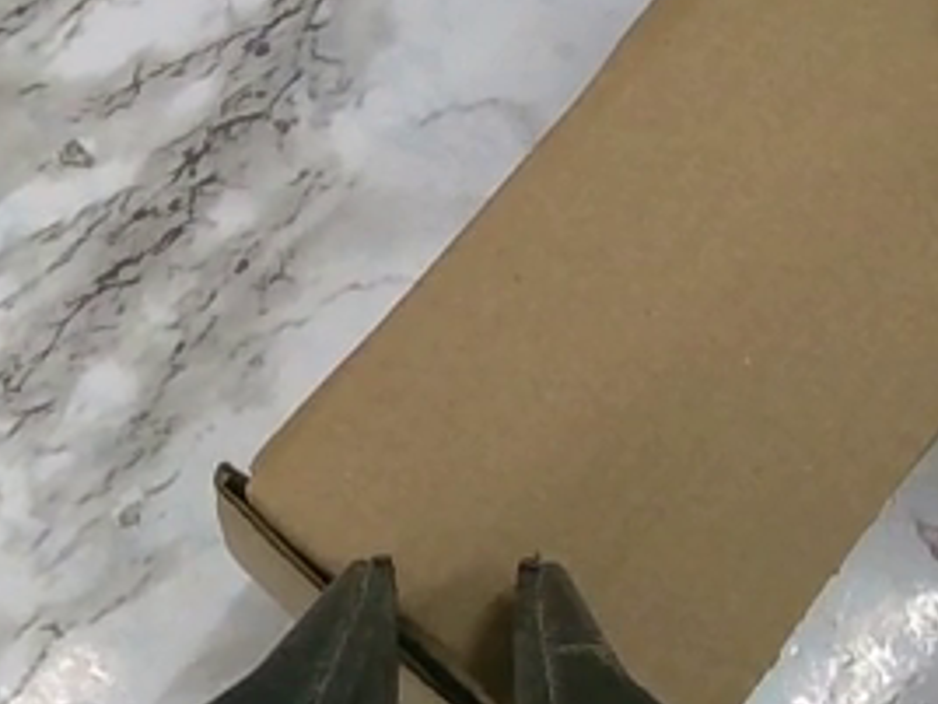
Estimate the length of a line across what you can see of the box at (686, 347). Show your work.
Physical size ≈ 5.8 cm
Opposite edges: (498, 191), (878, 506)
Apparent size = sqrt((878 - 498)^2 + (506 - 191)^2) = 494 px
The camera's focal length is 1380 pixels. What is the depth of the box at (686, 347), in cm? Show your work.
Depth = focal length * physical size / apparent size = 1380 * 5.8 / 494 = 16.2 cm
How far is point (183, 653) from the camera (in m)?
0.247
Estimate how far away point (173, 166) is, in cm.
26.4
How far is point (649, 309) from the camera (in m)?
0.161
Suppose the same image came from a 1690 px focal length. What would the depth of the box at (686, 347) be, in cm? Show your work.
Depth = focal length * physical size / apparent size = 1690 * 5.8 / 494 = 19.8 cm
